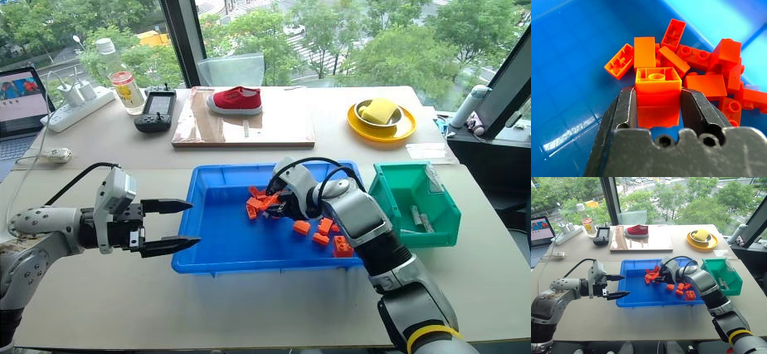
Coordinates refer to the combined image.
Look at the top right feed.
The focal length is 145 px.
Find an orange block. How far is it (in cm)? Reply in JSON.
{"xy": [657, 94], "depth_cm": 9.9}
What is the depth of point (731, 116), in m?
0.119
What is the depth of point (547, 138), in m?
0.127
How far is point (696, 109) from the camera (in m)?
0.072
